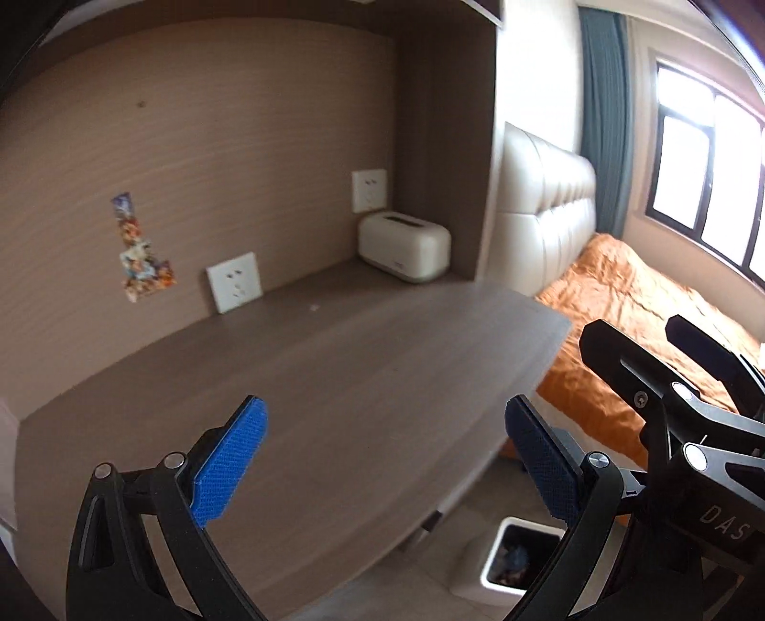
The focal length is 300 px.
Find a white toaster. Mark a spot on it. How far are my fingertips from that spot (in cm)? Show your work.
Where the fingertips would meet: pixel (382, 397), depth ~ 13.1 cm
White toaster: pixel (407, 246), depth ~ 50.0 cm
Forward = object depth - fingertip depth = 50.0 - 13.1 = 36.9 cm
Right of the fingertips ~ 4.2 cm
Down from the fingertips ~ -16.2 cm
Straight-line distance = sqrt(forward**2 + right**2 + down**2) = sqrt(36.9**2 + 4.2**2 + (-16.2)**2) = 40.5 cm
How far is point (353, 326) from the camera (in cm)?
43.0
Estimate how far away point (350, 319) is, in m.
0.44
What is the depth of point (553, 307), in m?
0.95
